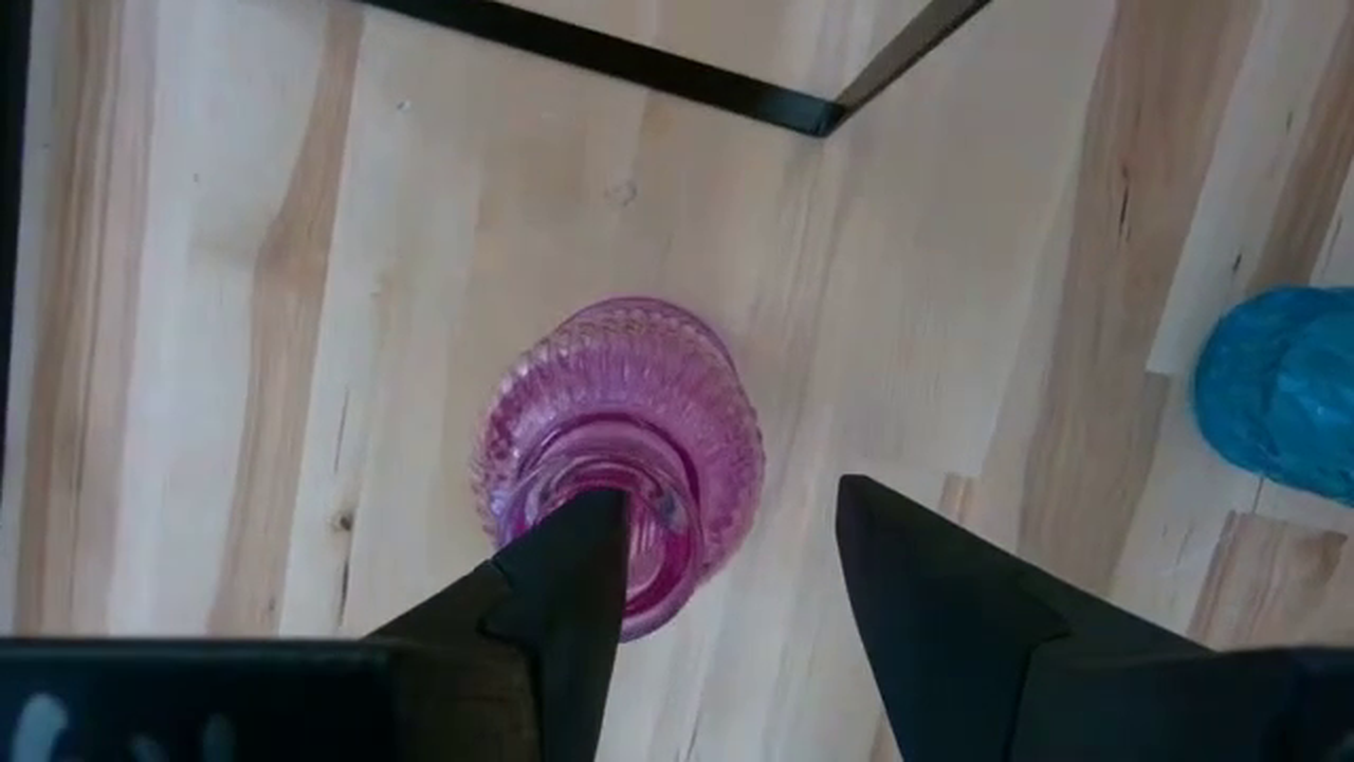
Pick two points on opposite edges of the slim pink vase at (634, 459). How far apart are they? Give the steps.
Real size: about 5.4 cm
Endpoints: (514, 369), (741, 539)
Size in the image = sqrt((741 - 514)^2 + (539 - 369)^2) = 284 px
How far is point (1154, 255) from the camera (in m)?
0.219
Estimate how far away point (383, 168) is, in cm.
20.9
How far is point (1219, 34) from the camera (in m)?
0.209
